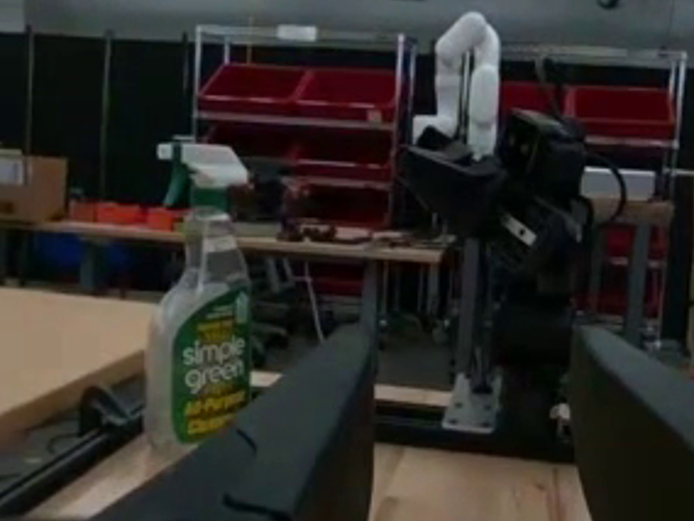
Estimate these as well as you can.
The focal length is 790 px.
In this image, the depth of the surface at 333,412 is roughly 8 centimetres.
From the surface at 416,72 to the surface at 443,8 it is 136 centimetres.
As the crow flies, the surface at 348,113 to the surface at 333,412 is 370 centimetres.
